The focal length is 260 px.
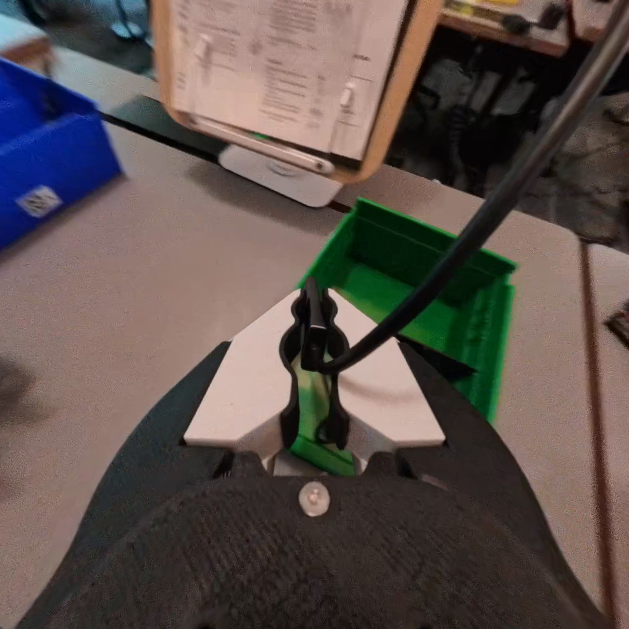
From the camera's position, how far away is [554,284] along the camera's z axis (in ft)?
1.450

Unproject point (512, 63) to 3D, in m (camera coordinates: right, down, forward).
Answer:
(0.852, -1.082, 1.135)

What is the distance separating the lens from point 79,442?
0.275 metres

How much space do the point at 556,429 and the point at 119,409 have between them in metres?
0.527

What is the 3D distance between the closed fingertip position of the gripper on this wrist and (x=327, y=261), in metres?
0.173

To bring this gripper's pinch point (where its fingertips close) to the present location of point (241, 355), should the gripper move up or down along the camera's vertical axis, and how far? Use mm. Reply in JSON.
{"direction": "down", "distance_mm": 28}

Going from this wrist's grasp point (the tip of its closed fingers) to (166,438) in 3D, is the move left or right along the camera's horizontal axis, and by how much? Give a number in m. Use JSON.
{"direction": "left", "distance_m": 0.036}

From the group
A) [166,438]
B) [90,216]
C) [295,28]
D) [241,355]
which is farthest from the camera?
[90,216]

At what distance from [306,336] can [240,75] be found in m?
0.399

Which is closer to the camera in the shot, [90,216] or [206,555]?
[206,555]

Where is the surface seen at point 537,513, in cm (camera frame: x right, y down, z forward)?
(4.3, 3.9, 5.1)

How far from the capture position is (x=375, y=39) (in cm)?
29.3

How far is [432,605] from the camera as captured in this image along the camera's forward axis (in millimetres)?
38

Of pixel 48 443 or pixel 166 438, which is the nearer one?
pixel 166 438

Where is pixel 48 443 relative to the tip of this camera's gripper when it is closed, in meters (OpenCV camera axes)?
(-0.273, 0.147, 0.118)

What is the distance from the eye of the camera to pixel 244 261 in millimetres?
400

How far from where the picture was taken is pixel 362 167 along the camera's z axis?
35.9 centimetres

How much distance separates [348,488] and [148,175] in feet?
1.902

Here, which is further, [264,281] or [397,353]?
[264,281]

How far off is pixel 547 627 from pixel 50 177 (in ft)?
1.885

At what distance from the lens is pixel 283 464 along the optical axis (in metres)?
0.285

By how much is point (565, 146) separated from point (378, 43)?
2.739 metres

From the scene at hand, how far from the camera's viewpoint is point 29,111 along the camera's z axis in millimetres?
454

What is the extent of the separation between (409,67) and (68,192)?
50.1 cm

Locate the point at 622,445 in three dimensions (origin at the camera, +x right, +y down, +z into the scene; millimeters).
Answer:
(393, 168, 337)

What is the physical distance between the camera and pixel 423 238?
341 millimetres

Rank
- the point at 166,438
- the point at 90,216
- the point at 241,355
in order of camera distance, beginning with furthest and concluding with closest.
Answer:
1. the point at 90,216
2. the point at 241,355
3. the point at 166,438
